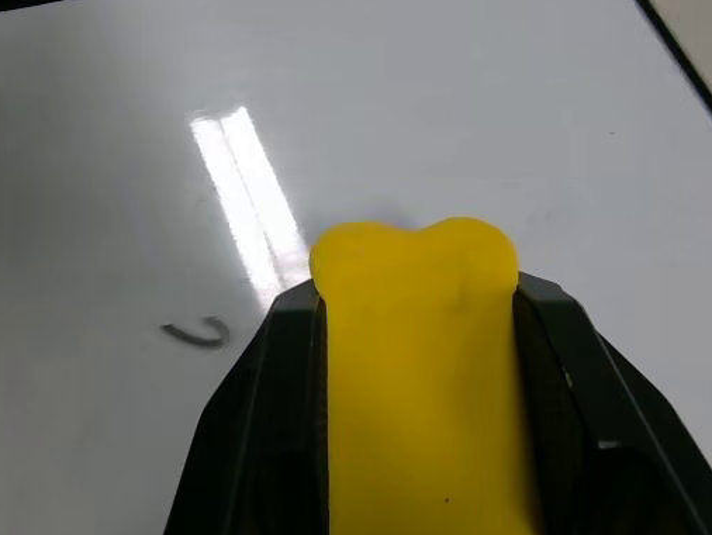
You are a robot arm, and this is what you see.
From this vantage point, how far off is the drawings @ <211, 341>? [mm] 110 mm.
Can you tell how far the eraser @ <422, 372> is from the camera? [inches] 3 in.
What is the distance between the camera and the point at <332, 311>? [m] 0.09 m.
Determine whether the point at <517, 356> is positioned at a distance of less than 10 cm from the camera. Yes.
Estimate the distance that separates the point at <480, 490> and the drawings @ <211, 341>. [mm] 59 mm.
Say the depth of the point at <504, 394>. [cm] 8 cm.
